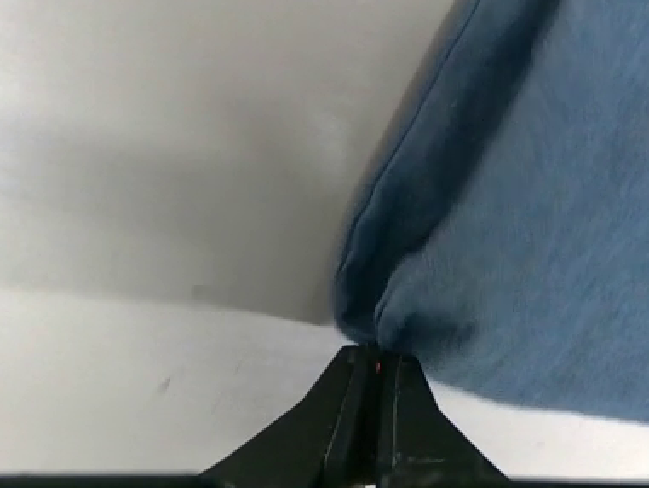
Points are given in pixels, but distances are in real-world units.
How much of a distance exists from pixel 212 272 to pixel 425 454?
0.226 ft

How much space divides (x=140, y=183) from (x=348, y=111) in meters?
0.040

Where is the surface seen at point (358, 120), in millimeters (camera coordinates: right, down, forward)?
(7, -23, 130)

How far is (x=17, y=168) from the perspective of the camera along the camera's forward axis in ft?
0.393

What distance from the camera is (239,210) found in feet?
0.440

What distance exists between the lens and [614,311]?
0.169 metres

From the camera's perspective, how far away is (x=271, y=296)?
5.77 inches

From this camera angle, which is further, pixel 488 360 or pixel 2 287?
pixel 488 360

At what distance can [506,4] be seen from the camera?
0.124 meters

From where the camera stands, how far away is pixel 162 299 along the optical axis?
141 millimetres

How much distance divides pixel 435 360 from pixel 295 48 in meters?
0.084

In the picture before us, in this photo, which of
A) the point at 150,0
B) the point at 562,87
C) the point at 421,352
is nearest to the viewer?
the point at 150,0

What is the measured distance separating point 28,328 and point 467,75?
0.099 metres

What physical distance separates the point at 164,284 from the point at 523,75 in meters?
0.083

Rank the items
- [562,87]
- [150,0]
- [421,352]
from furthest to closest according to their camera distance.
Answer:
1. [421,352]
2. [562,87]
3. [150,0]

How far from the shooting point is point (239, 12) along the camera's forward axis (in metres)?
0.115

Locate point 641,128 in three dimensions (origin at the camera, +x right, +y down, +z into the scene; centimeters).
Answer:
(7.0, -2.6, 14.4)

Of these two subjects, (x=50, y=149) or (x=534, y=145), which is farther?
(x=534, y=145)

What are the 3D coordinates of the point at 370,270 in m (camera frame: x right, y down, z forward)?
(0.010, 0.006, 0.149)

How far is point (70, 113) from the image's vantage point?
11.7cm

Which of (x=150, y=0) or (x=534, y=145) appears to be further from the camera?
(x=534, y=145)

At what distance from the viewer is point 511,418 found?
0.192 m
